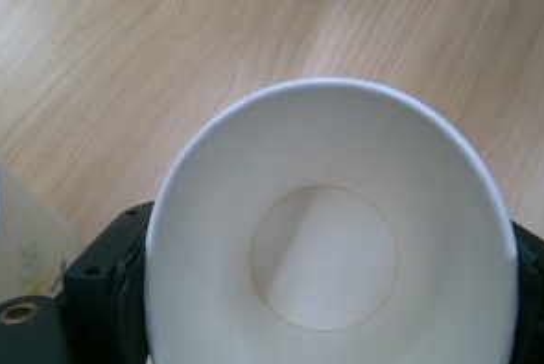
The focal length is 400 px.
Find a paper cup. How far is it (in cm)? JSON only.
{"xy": [332, 242], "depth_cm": 12.8}
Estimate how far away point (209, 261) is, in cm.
9.8
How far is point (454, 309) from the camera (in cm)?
8.6
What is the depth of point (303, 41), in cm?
22.7
